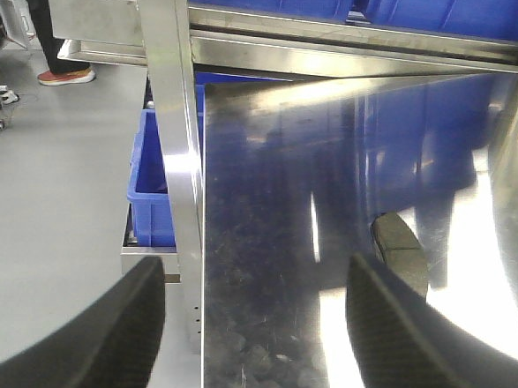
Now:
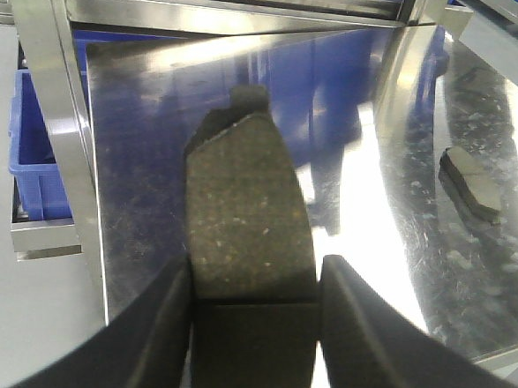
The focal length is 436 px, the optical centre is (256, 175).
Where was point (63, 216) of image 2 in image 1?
[168, 244]
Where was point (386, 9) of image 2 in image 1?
[510, 54]
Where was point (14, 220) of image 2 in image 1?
[125, 244]
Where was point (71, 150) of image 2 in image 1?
[182, 183]
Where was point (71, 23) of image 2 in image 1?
[194, 65]
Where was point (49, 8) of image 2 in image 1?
[177, 51]
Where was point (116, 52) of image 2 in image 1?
[231, 91]
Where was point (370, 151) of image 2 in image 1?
[489, 199]
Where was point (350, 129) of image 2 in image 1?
[464, 174]
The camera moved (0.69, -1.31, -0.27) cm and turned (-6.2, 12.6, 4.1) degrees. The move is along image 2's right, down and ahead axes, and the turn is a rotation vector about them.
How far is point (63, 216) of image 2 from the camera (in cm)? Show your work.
Same point in image 1: (168, 244)
Lens distortion: small
Without the rotation = (168, 244) rotated by (6.2, -12.6, -4.1) degrees = (68, 209)
Parallax in y = 209 - 216 = -7 px, too small to triangulate
Depth: about 104.4 cm
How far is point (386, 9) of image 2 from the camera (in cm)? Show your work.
Same point in image 1: (510, 54)
Lens distortion: small
Without the rotation = (510, 54) rotated by (6.2, -12.6, -4.1) degrees = (391, 2)
Parallax in y = 2 - 9 = -7 px, too small to triangulate
Depth: about 80.3 cm
